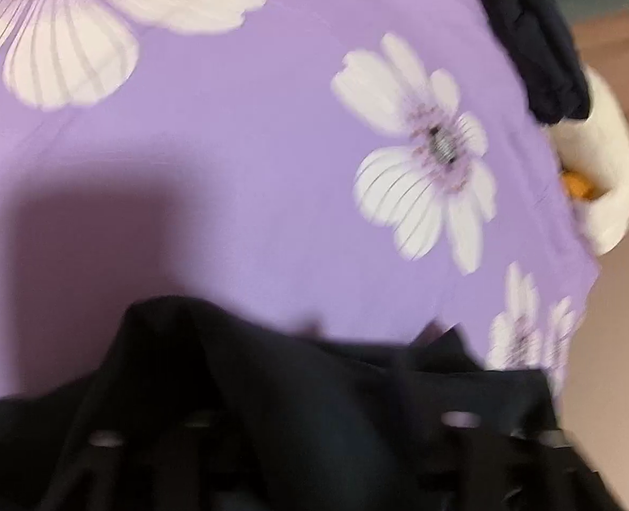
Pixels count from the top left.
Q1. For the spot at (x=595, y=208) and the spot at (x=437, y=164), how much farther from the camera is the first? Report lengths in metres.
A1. 0.244 m

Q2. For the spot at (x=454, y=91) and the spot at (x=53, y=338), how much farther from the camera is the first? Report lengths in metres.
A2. 0.224 m

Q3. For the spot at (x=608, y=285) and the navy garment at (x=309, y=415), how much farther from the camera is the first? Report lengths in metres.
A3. 0.916 m

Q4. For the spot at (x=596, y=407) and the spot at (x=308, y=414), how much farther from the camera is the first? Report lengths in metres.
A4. 0.703 m

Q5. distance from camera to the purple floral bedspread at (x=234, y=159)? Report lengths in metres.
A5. 0.134 m

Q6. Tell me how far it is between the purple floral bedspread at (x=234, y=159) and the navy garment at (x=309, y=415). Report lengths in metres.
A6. 0.105 m

